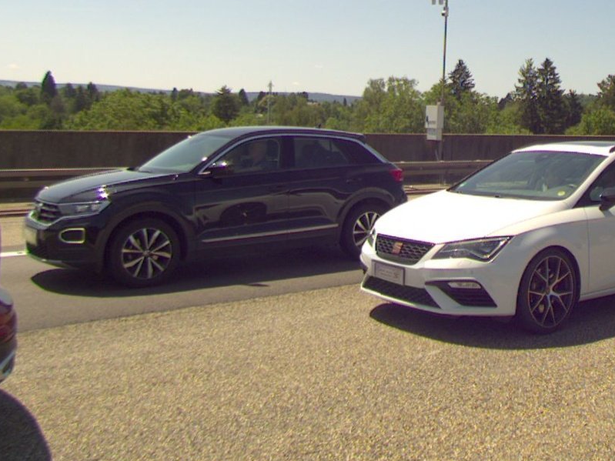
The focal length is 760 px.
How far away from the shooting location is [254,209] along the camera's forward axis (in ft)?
27.1

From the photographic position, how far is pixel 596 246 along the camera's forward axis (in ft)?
19.4

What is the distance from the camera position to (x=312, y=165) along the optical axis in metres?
8.62

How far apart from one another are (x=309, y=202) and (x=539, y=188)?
2.56 meters

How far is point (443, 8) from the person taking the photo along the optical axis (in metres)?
19.8

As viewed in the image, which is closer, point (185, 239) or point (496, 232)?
point (496, 232)

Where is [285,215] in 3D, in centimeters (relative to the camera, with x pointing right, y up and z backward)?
(-22, 17, -845)

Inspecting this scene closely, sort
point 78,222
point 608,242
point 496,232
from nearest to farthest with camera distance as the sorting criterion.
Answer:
point 496,232 → point 608,242 → point 78,222

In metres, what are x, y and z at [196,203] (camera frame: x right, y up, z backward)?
(-1.08, 0.27, -7.93)

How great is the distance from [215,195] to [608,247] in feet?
12.9

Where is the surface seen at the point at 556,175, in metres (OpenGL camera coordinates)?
(2.46, 0.51, -7.32)

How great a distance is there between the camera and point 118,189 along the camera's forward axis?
25.2 ft

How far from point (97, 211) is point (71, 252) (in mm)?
452

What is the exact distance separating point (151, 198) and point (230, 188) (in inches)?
32.0

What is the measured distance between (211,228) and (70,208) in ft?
4.28

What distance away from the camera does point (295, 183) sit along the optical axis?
27.6ft

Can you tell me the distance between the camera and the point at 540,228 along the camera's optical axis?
5.60 m

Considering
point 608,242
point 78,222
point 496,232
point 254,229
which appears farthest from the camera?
point 254,229

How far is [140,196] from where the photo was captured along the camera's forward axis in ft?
25.2

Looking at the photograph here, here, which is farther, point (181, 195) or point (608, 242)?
point (181, 195)

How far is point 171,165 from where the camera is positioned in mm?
8373

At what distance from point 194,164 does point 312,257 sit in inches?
75.9

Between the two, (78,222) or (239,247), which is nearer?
(78,222)
